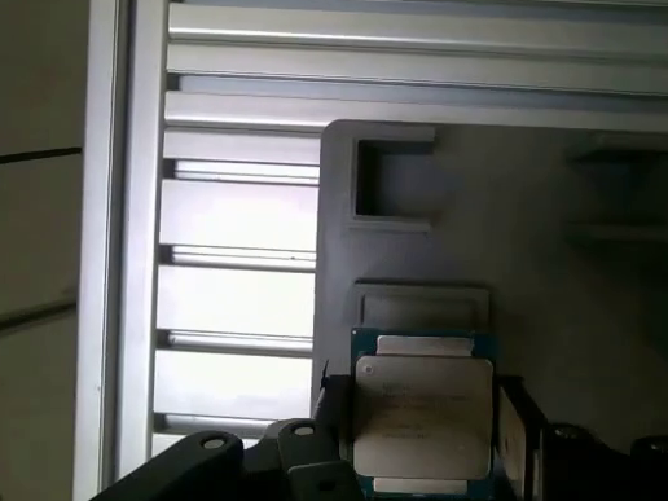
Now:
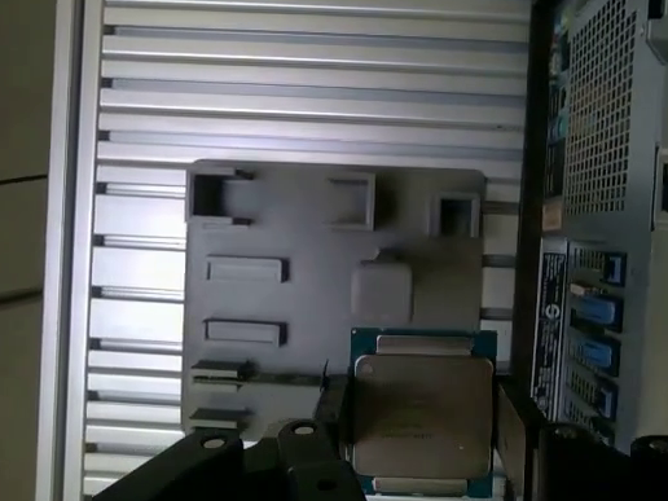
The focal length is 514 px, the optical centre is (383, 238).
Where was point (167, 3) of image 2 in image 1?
out of view
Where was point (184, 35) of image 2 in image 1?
out of view
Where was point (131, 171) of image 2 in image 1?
[218, 142]
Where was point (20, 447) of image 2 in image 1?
[25, 471]
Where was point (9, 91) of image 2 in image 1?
[9, 66]
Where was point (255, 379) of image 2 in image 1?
hidden
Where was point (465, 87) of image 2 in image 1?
out of view
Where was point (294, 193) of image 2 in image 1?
[500, 177]
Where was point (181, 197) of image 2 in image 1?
[301, 183]
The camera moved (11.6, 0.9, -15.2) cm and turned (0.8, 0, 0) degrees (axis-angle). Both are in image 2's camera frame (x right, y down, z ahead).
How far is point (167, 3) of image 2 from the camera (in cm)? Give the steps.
Match in image 1: out of view, so can't triangulate
Depth by eye ≈ 38.2 cm
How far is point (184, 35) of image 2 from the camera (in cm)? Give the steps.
Match in image 1: out of view, so can't triangulate
Depth by eye ≈ 38.2 cm
